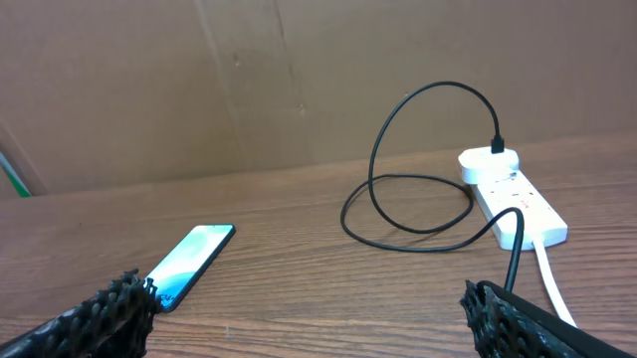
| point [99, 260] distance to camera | 50 centimeters |
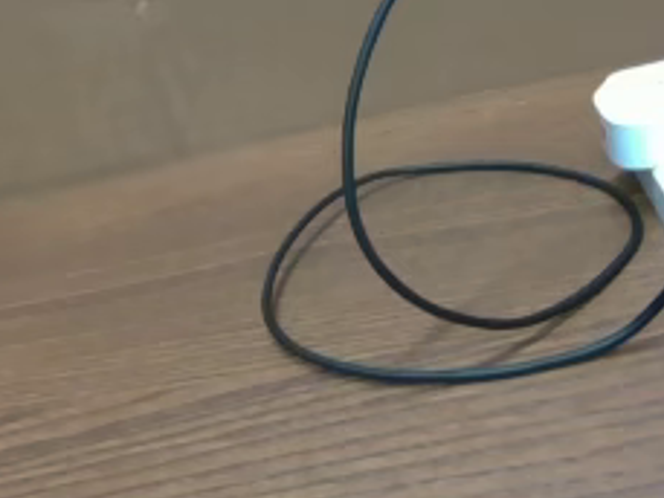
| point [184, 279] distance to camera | 51 centimeters |
